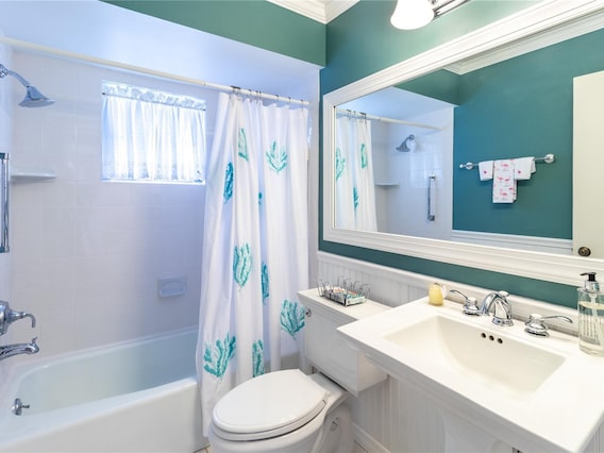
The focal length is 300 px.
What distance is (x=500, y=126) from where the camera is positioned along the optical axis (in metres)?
1.13

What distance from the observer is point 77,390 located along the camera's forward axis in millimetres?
1993

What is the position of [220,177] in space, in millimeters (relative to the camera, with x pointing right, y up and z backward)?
(-460, 282, -1743)

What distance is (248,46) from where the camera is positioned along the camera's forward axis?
5.59ft

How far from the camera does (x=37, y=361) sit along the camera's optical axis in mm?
1977

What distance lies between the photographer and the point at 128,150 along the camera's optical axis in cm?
224

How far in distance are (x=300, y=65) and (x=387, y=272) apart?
1.41 metres

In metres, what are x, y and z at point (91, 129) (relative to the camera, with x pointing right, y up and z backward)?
(-1.41, 0.66, -2.10)

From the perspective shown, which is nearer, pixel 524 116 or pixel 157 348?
pixel 524 116

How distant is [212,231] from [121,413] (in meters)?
0.96

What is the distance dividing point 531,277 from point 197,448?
1.85m

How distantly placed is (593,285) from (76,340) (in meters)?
2.73

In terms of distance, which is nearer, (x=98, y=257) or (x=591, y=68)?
(x=591, y=68)

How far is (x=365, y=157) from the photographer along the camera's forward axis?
1.75 metres

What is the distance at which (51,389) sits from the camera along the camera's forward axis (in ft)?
6.29

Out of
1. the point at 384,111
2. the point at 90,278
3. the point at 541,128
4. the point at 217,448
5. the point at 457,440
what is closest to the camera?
the point at 457,440

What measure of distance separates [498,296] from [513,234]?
0.24 m

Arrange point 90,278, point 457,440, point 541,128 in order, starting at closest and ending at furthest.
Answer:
point 457,440, point 541,128, point 90,278

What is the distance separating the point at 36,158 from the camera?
195 cm

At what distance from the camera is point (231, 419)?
1.23 meters

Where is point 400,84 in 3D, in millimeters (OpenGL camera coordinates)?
(496, 710, -1485)

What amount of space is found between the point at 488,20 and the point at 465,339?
119 centimetres

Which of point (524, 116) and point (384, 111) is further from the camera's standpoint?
point (384, 111)
